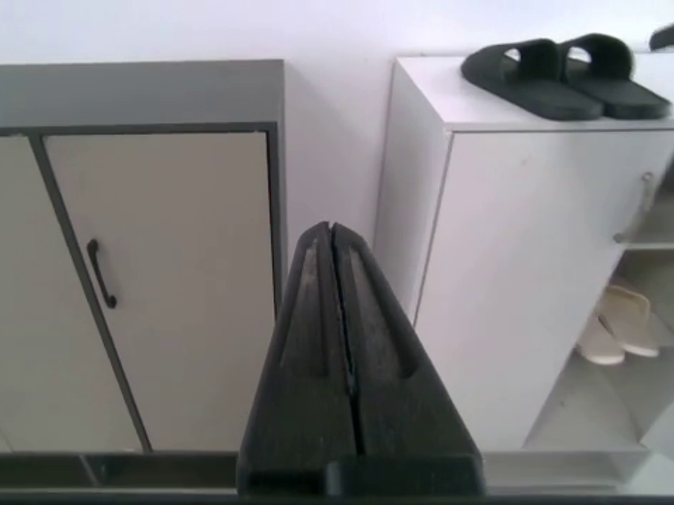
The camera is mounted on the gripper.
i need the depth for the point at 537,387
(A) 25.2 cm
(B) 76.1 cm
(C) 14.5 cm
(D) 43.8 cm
B

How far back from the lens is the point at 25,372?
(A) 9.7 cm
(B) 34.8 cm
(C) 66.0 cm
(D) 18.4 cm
C

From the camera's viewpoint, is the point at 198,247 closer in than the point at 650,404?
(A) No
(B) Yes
B

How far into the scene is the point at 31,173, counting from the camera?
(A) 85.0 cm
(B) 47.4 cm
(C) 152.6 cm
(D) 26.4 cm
B

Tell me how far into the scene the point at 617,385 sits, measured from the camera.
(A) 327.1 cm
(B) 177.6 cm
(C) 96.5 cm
C

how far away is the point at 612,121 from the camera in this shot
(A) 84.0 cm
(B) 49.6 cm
B

